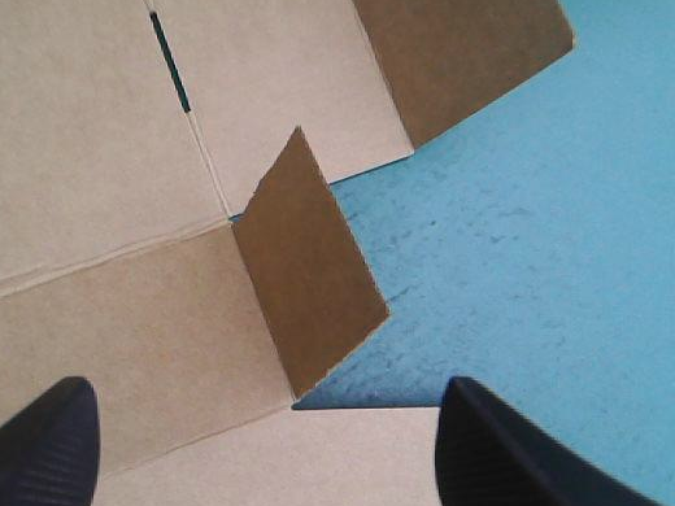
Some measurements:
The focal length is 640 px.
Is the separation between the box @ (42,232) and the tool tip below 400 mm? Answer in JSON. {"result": true}
